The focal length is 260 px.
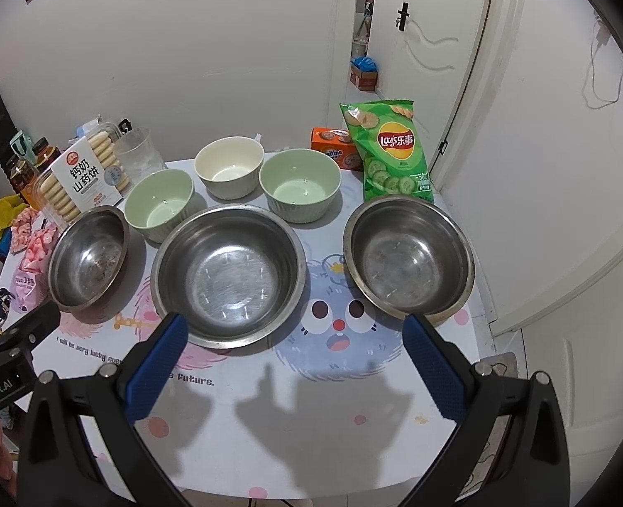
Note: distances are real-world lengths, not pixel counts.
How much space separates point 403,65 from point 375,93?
0.867 m

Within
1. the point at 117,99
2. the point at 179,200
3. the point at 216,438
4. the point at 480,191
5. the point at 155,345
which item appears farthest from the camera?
the point at 480,191

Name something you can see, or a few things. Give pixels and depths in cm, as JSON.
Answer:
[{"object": "bench", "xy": [304, 397], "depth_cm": 25.1}]

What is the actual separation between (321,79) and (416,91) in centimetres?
84.9

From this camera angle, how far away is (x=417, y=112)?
4.361 feet

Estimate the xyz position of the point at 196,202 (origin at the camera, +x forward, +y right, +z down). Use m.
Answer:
(0.379, -0.185, -0.083)

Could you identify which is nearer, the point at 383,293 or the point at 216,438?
the point at 216,438

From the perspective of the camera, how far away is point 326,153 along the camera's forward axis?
0.404m

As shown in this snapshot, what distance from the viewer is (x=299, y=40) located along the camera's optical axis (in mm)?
652

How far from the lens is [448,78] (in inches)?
37.77

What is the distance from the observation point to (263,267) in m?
0.328

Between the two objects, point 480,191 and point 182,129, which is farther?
point 480,191

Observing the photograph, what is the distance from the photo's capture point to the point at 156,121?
2.730 feet

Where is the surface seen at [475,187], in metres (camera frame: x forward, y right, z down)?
(1.086, 0.848, -0.326)

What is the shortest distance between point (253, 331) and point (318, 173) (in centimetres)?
25.5

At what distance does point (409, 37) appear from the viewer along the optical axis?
3.491ft

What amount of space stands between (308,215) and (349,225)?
0.203 ft

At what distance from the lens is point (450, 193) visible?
1315 mm
